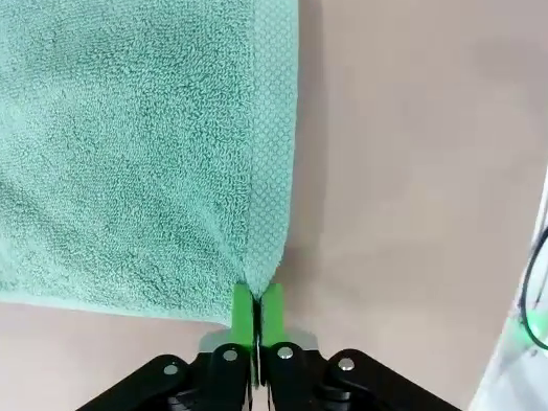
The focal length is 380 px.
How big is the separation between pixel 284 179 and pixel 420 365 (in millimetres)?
145

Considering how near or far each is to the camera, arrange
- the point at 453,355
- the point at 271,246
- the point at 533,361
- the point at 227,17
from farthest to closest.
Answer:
the point at 533,361 → the point at 453,355 → the point at 271,246 → the point at 227,17

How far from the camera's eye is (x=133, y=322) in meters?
0.18

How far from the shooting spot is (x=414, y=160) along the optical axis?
16.3 centimetres

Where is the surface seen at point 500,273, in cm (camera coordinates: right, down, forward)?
(12.7, 3.8, 18.4)

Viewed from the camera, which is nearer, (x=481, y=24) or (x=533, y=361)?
(x=481, y=24)

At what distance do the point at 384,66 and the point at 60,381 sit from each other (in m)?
0.26

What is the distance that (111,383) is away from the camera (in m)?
0.20

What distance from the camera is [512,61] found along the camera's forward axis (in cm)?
14.9

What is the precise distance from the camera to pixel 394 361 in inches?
7.82

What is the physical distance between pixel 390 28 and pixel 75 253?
0.565 feet

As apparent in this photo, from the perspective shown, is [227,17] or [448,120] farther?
[448,120]

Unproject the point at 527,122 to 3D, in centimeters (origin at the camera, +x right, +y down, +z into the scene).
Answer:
(12.8, -4.1, 15.8)

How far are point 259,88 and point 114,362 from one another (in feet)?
0.56

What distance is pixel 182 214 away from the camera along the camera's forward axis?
0.15 metres

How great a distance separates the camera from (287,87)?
13.6 centimetres

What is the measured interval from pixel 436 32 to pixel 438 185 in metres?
0.07

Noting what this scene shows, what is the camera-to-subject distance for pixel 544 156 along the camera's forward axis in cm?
16.4

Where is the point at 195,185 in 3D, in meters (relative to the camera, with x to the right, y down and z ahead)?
(-0.031, -0.008, 0.149)

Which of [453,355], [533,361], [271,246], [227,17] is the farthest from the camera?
[533,361]

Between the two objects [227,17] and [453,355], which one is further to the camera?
[453,355]

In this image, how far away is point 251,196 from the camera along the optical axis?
14.9cm

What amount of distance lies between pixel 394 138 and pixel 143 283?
12.9 centimetres
